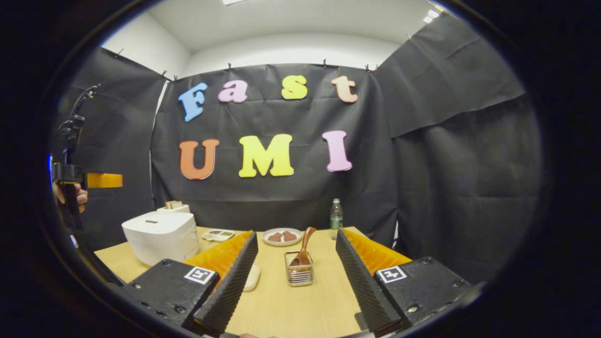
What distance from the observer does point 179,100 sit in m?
0.935

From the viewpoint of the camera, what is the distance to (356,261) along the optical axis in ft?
0.308

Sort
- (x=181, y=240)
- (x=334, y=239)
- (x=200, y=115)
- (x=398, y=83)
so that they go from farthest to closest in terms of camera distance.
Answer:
(x=200, y=115)
(x=398, y=83)
(x=334, y=239)
(x=181, y=240)

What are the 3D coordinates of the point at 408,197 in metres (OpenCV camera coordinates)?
(0.693, 0.207, 0.894)

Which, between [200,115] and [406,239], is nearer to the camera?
[406,239]

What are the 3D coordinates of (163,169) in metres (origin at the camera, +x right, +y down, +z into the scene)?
(-0.957, 0.003, 0.871)

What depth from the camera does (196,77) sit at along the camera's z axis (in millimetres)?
963

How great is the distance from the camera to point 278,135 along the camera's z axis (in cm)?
104.7

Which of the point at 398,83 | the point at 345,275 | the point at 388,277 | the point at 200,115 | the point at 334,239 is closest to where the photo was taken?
the point at 388,277

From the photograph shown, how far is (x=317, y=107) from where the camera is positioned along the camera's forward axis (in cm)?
106.0

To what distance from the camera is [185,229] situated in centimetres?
40.9

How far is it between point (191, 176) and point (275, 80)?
0.968 meters

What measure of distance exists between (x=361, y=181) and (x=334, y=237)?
472mm

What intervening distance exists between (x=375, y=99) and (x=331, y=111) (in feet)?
1.267

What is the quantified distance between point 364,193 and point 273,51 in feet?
5.540

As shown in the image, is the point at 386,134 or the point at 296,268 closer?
the point at 296,268

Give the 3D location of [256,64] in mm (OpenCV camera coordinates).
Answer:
(-343, -948, 1055)

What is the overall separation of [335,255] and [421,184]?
0.676 metres

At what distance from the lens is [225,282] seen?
6.4 centimetres

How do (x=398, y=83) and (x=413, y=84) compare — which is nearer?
(x=413, y=84)

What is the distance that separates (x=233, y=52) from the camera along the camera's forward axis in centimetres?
134.4

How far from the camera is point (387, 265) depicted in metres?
0.080

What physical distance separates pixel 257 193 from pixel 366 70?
1.398m
